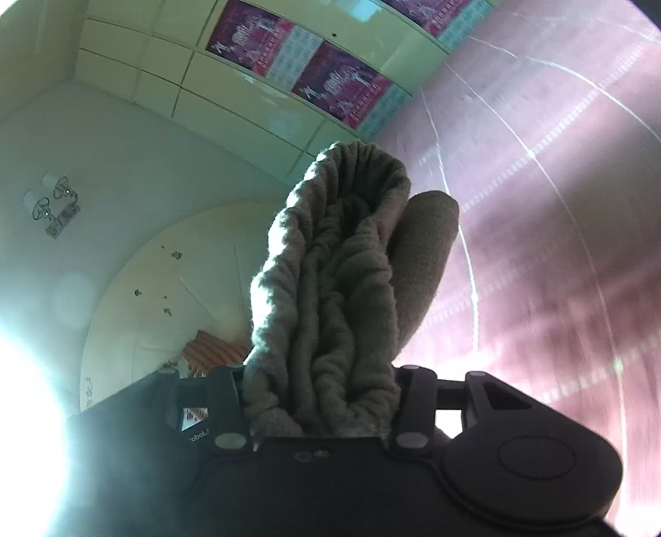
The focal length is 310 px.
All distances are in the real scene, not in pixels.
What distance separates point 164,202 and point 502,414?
1.728 meters

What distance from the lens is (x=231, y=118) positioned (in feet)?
5.569

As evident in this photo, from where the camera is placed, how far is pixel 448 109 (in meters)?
0.559

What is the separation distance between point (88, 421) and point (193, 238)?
151.4 centimetres

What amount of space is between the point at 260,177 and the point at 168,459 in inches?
82.28

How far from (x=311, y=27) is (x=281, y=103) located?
20.39 inches

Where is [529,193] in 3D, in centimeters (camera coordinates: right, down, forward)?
(21.8, -9.8, 27.2)

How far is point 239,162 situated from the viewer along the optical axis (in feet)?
6.270

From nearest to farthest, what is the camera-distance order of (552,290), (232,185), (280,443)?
(280,443), (552,290), (232,185)

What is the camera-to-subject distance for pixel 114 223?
4.005 ft

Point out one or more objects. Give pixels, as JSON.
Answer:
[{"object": "bulky gathered waistband", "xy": [331, 269]}]

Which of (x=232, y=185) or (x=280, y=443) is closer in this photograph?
(x=280, y=443)

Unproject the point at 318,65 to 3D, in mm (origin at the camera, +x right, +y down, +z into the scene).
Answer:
(-63, -1213, 1391)

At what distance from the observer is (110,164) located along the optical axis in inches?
52.90

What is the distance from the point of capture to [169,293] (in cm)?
120.2

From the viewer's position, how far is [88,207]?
1.172 meters

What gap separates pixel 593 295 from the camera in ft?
0.543
